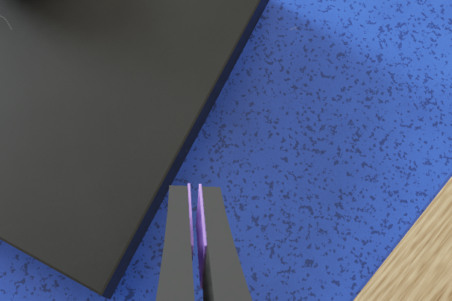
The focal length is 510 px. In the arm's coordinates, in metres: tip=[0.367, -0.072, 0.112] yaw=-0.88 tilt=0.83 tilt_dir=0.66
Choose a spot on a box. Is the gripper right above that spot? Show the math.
Box: at (46, 86)
Spot straight below the gripper: (170, 245)
Error right in the picture ≈ -0.054 m
Error up in the picture ≈ 0.050 m
Picture right, in the arm's axes = (cos(yaw), sin(yaw)) = (cos(-0.88), sin(-0.88)) = (0.637, -0.771)
Picture up, in the arm's axes = (-sin(yaw), cos(yaw)) = (0.771, 0.637)
Move = error right · picture right + error up · picture up = -0.054 · (0.637, -0.771) + 0.050 · (0.771, 0.637) = (0.004, 0.073) m
Goal = tip + move = (0.367, -0.072) + (0.004, 0.073) = (0.371, 0.001) m
Length of the move = √(0.004² + 0.073²) = 0.073 m
Lined up (within 0.02 m)? 0.073 ≥ 0.02, so no
